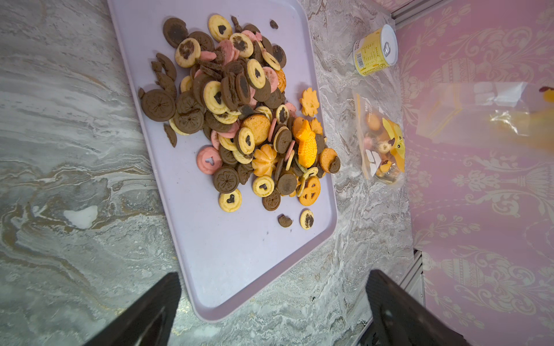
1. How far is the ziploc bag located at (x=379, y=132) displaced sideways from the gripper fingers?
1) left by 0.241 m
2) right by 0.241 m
2) right by 0.241 m
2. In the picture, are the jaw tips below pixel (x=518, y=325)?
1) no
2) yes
1) no
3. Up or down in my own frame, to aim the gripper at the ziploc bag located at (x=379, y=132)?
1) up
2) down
2) down
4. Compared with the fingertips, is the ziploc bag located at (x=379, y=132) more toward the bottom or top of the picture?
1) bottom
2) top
2) top
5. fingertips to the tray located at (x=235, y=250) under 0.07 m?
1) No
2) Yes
1) No
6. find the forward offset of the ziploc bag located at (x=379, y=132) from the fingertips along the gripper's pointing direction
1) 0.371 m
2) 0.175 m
1) 0.371 m
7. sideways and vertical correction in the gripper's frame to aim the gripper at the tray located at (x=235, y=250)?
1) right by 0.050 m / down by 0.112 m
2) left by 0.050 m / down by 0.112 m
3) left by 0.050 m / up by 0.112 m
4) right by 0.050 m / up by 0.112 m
2) left by 0.050 m / down by 0.112 m
